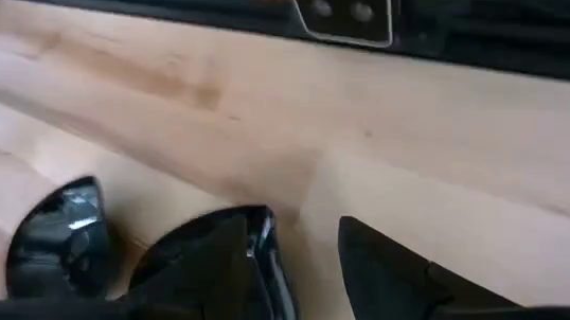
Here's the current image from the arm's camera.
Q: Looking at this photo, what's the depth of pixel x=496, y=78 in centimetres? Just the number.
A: 14.9
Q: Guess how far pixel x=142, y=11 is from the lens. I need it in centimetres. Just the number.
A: 24.5
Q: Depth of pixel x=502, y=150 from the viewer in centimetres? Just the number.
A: 14.2
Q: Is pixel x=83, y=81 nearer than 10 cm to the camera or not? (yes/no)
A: No.
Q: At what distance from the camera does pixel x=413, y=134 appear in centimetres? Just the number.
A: 15.6
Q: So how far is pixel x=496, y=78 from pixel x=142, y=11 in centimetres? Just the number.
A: 22.6
